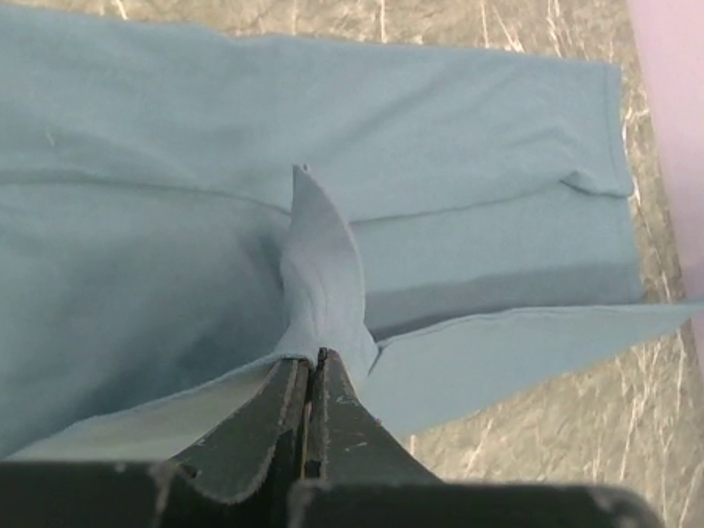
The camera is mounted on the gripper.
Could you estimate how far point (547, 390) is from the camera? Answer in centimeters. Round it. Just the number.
53
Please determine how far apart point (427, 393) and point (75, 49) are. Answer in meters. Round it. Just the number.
0.32
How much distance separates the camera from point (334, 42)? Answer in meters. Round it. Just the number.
0.43
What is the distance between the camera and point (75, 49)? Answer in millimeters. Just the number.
331
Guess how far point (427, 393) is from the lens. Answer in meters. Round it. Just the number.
0.45
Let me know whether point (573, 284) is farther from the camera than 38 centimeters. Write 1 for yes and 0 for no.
1
